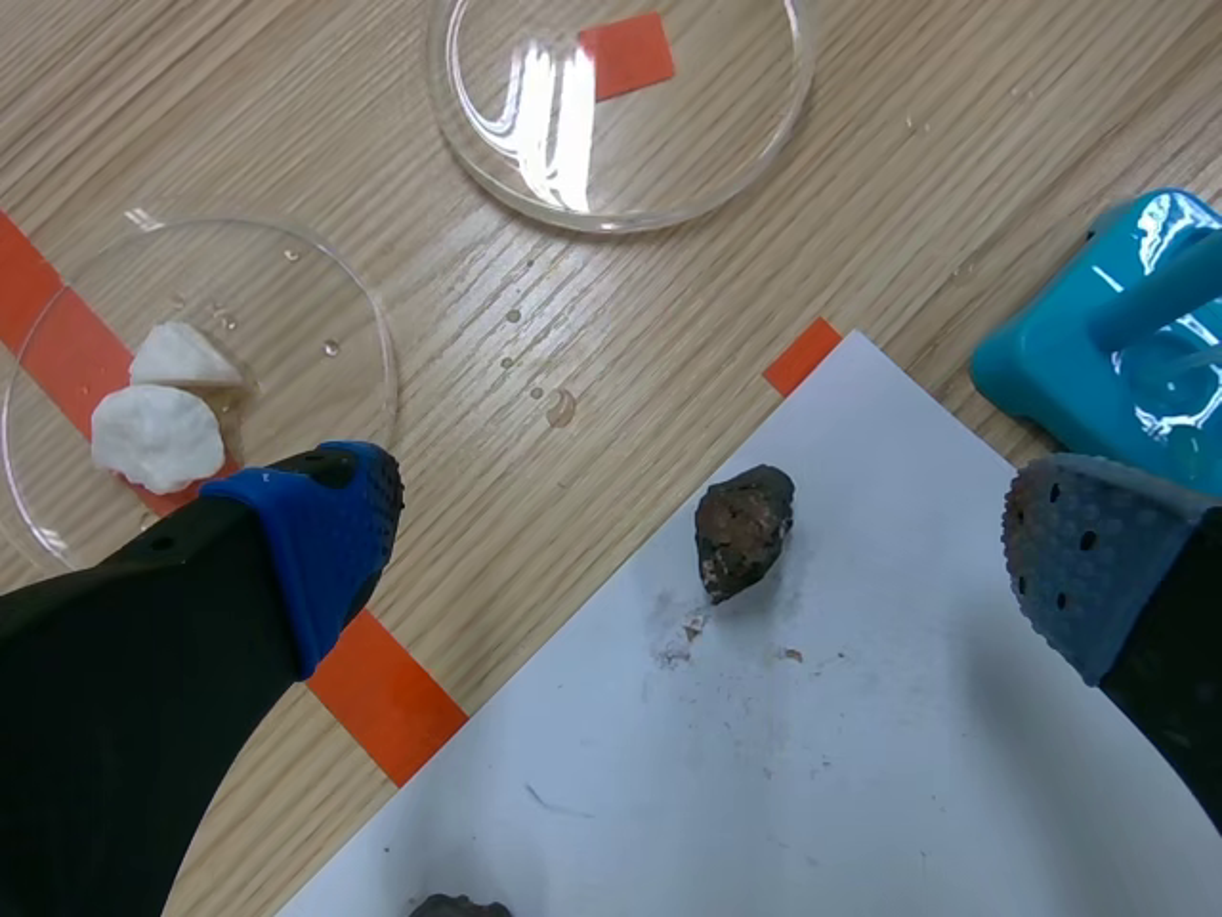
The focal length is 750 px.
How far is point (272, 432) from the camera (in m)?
0.168
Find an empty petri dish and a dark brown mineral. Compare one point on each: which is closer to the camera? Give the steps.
Empty petri dish: at (611, 94), depth: about 17.9 cm
Dark brown mineral: at (741, 532), depth: about 14.0 cm
Depths: 14.0 < 17.9
Answer: dark brown mineral
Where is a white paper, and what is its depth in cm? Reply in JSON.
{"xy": [802, 765], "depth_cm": 15.1}
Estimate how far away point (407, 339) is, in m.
0.171
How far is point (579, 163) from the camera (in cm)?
17.6
